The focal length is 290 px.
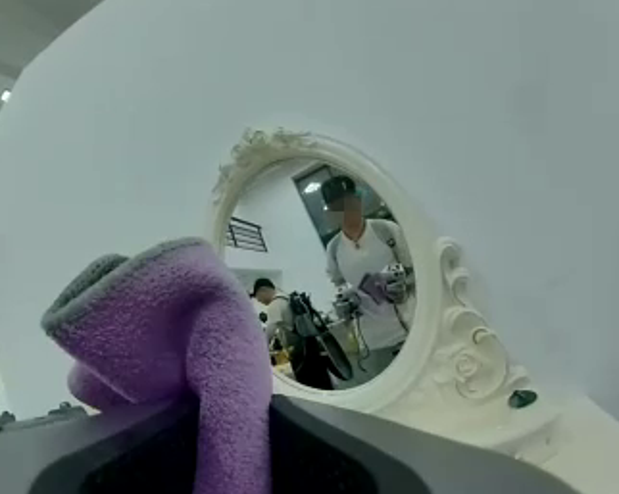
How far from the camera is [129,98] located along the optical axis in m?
0.91

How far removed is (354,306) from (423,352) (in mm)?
178

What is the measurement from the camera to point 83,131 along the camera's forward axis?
1.00 meters

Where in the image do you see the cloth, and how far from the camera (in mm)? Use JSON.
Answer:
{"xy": [235, 419], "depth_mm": 85}

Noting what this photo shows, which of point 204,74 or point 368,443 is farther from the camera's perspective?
point 204,74

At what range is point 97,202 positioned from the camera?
914mm

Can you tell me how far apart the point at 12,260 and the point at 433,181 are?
6.951 ft

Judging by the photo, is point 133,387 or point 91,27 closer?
point 133,387

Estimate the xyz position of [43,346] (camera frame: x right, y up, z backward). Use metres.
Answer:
(-1.303, -0.509, -1.018)

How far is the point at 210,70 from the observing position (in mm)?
794

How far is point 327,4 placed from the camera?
704mm

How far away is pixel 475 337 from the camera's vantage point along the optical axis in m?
0.55

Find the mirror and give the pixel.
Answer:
(345, 277)

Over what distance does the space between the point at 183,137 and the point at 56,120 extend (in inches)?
41.27

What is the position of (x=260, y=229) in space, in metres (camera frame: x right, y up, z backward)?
(-0.126, 0.046, -0.748)

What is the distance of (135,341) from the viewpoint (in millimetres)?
84

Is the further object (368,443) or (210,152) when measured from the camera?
(210,152)

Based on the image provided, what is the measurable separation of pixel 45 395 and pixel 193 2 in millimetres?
1989

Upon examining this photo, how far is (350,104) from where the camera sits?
0.66 meters
